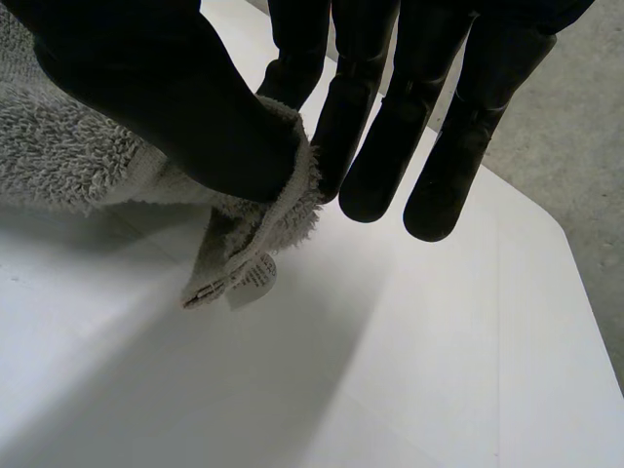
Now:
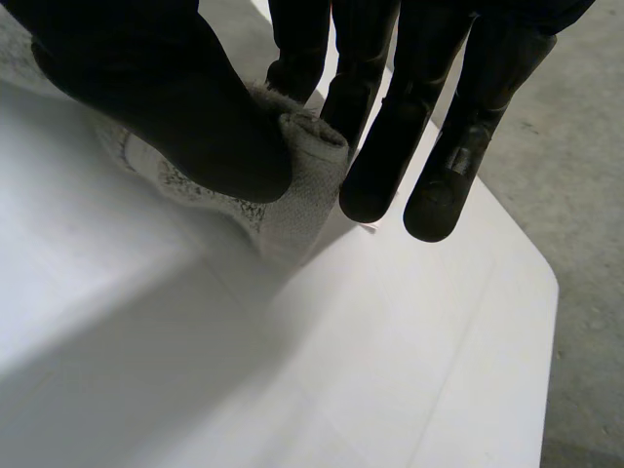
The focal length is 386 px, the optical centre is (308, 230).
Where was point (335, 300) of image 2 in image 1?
[343, 273]
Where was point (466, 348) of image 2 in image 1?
[504, 303]
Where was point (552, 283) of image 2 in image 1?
[556, 227]
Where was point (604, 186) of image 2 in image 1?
[577, 114]
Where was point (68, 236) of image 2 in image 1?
out of view
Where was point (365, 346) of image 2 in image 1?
[394, 319]
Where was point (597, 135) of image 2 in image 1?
[555, 63]
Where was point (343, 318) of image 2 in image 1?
[359, 291]
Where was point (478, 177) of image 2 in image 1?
hidden
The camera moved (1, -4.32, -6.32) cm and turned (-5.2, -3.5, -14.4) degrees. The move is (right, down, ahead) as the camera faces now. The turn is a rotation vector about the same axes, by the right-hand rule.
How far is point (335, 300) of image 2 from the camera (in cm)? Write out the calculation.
Match in image 1: (343, 273)
Lens distortion: small
Corrected for the turn = (343, 273) rotated by (5.2, 3.5, 14.4) degrees = (359, 249)
Parallax in y = 249 - 300 = -51 px
Pixels from centre = 249 - 230 = 19 px
Depth = (focal length · move down - pixels from centre · move ahead) / parallax = (386 · (-4.32) - 19 · (-6.32)) / (-51) = (-1667.52 - (-120.08)) / (-51) = -1547.44 / (-51) = 30.3 cm
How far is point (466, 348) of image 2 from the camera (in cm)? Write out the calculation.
Match in image 1: (504, 303)
Lens distortion: small
Corrected for the turn = (504, 303) rotated by (5.2, 3.5, 14.4) degrees = (510, 319)
Parallax in x = 510 - 466 = 44 px
Pixels from centre = 510 - 308 = 202 px
Depth = (focal length · move right - pixels from centre · move ahead) / parallax = (386 · 1 - 202 · (-6.32)) / 44 = (386 - (-1276.64)) / 44 = 1662.64 / 44 = 37.8 cm
